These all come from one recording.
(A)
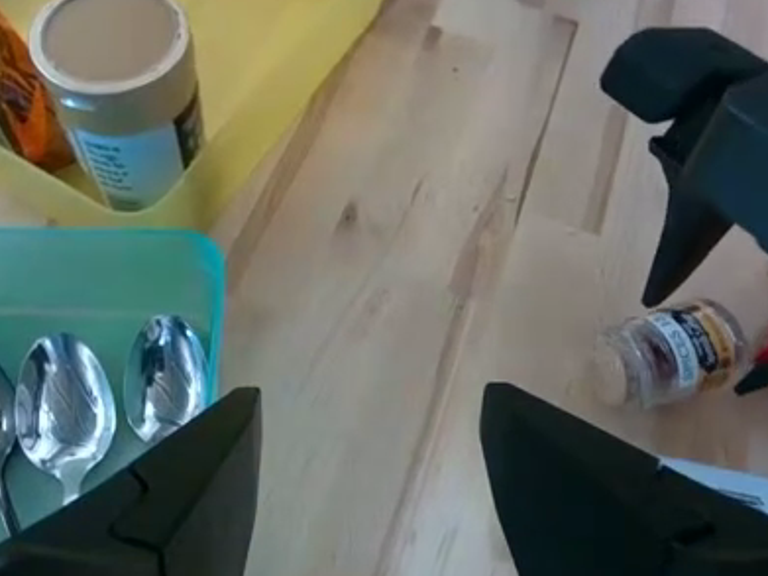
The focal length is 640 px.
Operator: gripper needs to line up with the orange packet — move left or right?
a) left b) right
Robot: a
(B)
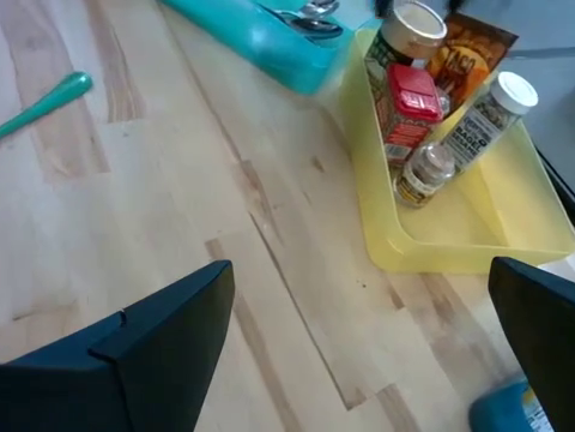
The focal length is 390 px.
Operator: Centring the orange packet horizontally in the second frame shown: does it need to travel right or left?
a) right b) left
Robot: b
